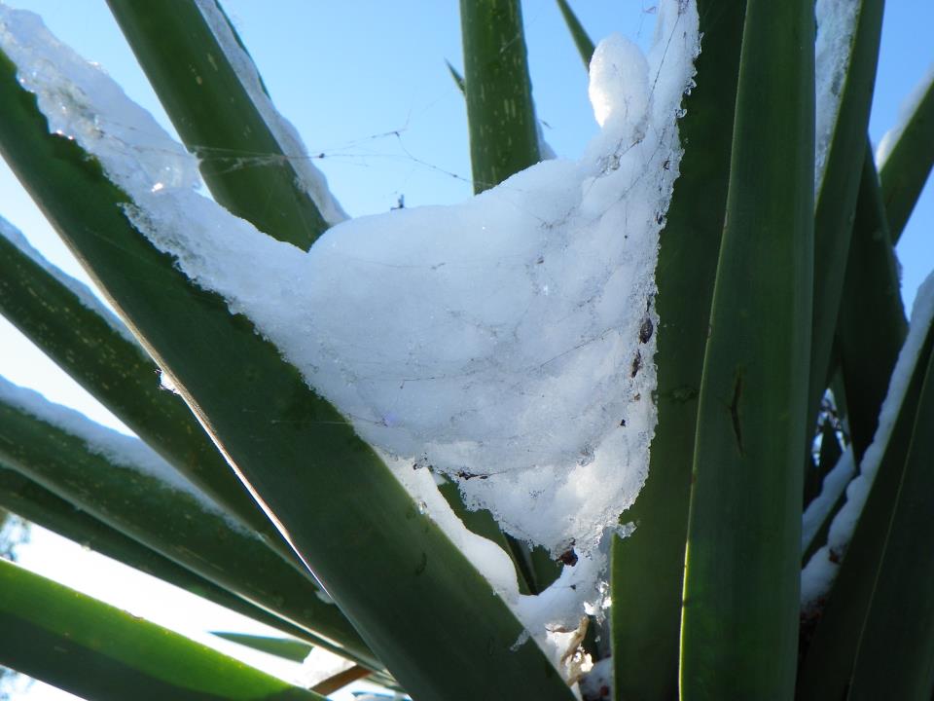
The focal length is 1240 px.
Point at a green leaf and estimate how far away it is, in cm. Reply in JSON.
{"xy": [869, 312], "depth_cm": 82.2}
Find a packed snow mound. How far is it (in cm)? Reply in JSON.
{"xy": [487, 311], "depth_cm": 57.0}
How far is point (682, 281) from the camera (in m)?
0.62
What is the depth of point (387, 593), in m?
0.56
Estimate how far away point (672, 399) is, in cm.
62.3
